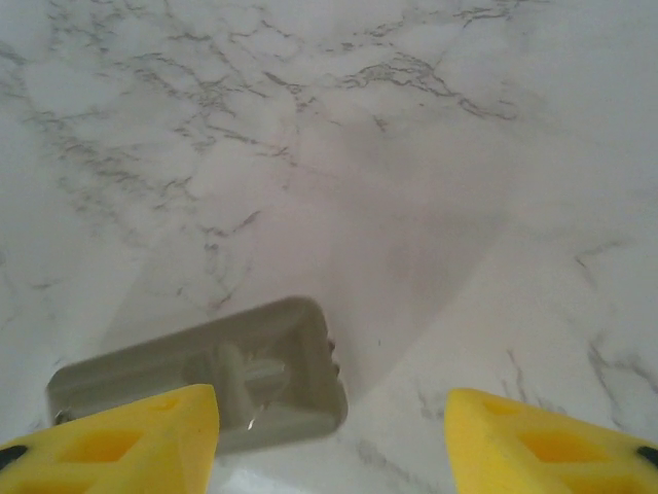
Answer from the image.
Does the spot at [286, 54] lie beyond 4 inches of the camera?

Yep

Compute the norm of the vector from the spot at [518, 272] to the spot at [286, 54].

5.0 inches

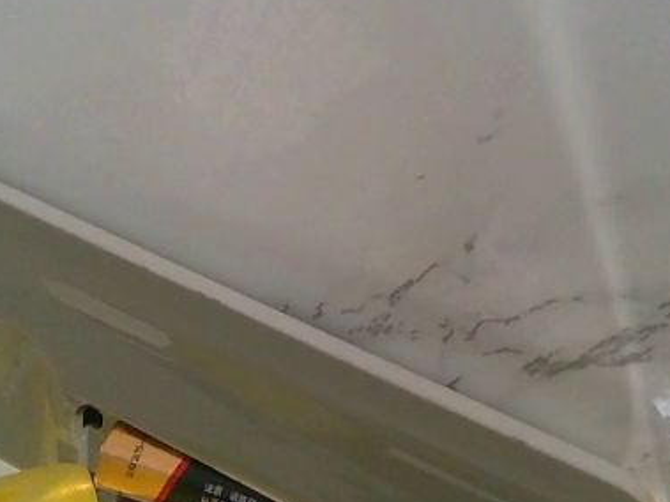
Does the spot at [628, 243] lie beyond 8 inches of the camera?

Nope

Compute the norm of the vector from the spot at [621, 20] to the spot at [628, 243].

1.0 inches

